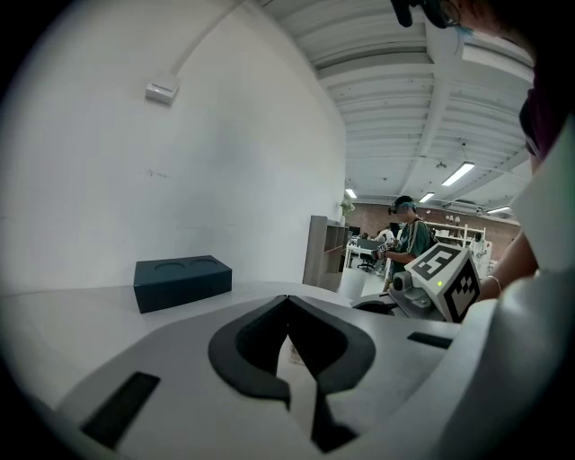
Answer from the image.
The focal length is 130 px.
The surface at 175,207 has a depth from the camera of 33 centimeters.
In camera coordinates, the surface at 174,289 has a depth of 23 centimeters.
The estimated depth of the surface at 395,307 from the camera is 13 centimeters.
The depth gap between the surface at 197,274 and the farther surface at 282,205 is 45 centimeters.
Looking through the camera, the surface at 370,116 is about 152 centimeters away.
